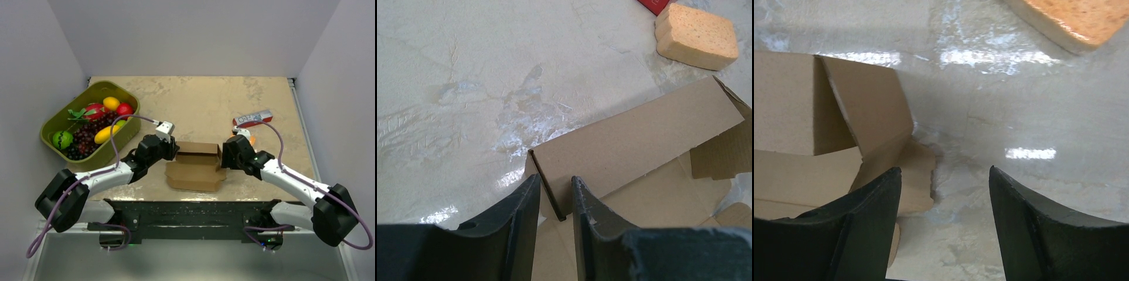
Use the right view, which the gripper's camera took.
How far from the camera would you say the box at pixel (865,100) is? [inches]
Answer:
5 in
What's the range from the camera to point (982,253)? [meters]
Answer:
0.23 m
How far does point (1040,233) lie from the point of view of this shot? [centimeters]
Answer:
7 cm
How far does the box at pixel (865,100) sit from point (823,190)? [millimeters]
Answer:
143 mm
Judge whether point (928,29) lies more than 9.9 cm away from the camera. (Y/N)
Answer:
Y
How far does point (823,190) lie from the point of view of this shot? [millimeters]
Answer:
232 mm
